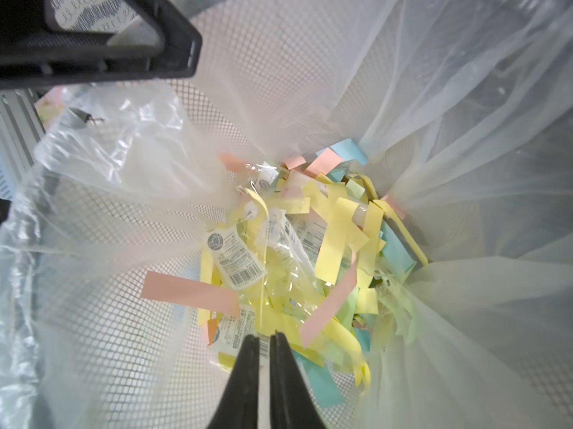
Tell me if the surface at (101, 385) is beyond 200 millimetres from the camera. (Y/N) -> N
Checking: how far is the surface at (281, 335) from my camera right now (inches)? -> around 3.7 inches
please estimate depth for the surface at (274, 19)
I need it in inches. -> around 4.1 inches
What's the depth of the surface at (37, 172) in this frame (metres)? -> around 0.087 metres
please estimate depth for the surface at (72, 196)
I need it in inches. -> around 3.8 inches
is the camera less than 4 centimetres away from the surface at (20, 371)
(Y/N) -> N
